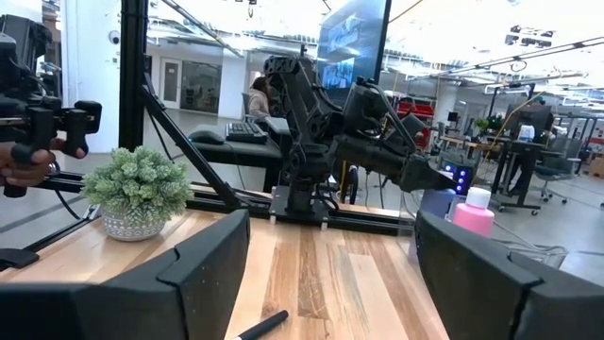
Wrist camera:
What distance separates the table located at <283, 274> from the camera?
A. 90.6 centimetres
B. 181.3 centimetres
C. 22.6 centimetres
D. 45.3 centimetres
D
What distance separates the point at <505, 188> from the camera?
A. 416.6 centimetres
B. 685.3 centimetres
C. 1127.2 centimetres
A
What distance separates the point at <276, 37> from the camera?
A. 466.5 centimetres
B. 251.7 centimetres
A
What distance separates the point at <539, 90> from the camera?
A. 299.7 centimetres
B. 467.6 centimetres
B
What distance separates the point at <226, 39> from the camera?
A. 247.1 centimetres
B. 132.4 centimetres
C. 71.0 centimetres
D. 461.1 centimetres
D
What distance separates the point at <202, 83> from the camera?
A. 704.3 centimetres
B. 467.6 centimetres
B
